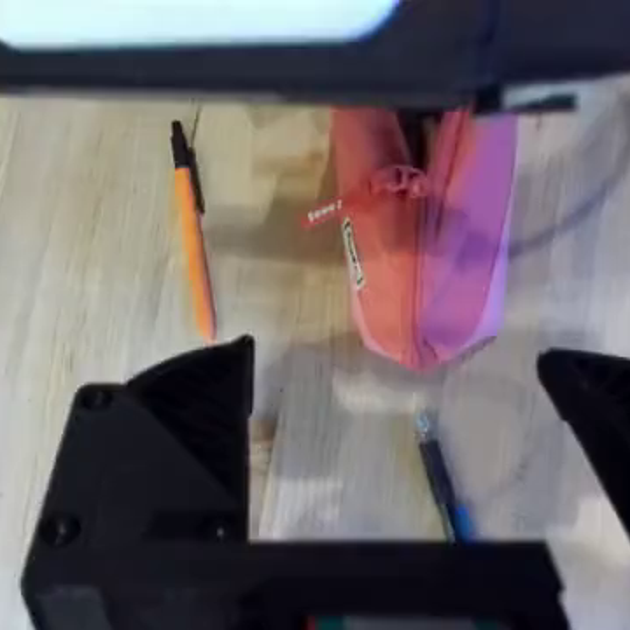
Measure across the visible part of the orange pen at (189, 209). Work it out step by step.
Real span ≈ 14.2 cm
Endpoints: (179, 122), (204, 336)
Span in the image = sqrt((204 - 179)^2 + (336 - 122)^2) = 215 px
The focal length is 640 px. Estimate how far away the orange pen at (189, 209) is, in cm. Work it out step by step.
Depth = focal length * real span / span in the image = 640 * 14.2 / 215 = 42.3 cm
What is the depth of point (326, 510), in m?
0.372
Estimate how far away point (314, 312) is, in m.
0.388
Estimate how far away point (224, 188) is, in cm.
41.2
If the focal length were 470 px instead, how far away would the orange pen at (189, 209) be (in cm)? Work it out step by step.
Depth = focal length * real span / span in the image = 470 * 14.2 / 215 = 31.0 cm
